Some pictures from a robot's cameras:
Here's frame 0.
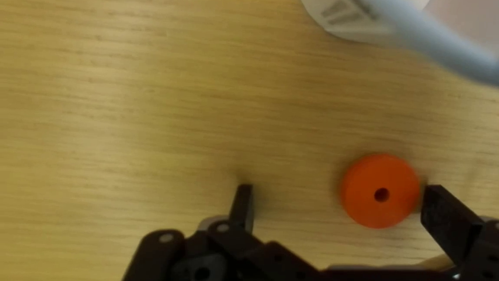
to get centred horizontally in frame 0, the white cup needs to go left.
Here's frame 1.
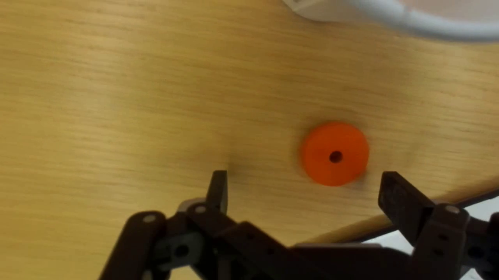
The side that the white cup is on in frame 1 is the right.
